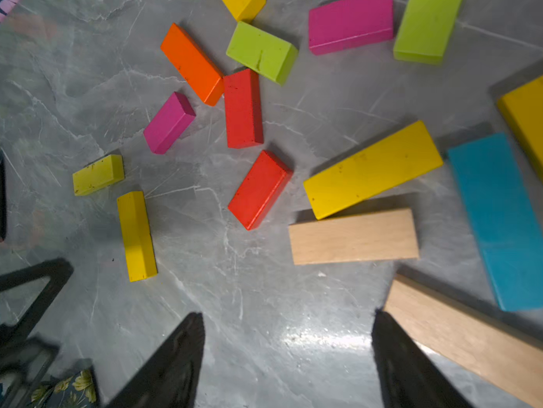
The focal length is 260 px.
Still short of the long yellow block at [404, 155] after the jaws advance 7 centimeters straight ahead? (yes/no) Yes.
In the tool frame, where vertically is the long plain wood block at [507, 357] compared with the gripper's line of pointing (centimetres)? Round it. Answer in a sentence. The vertical component of the long plain wood block at [507, 357]'s offset from the gripper axis, in the wrist image, is 6 centimeters down.
If the gripper moves 4 centimeters in the direction it points, is it still short of the long plain wood block at [507, 357], or not? (yes/no) No.
From the wrist camera, does the long yellow block at [404, 155] show up left or right of the gripper? Answer in a sentence. In the photo, the long yellow block at [404, 155] is found to the right of the gripper.
Which way must you shift to be aligned with the long plain wood block at [507, 357]: left or right? Answer in a sentence. Relative to the end effector, the long plain wood block at [507, 357] falls on the right.
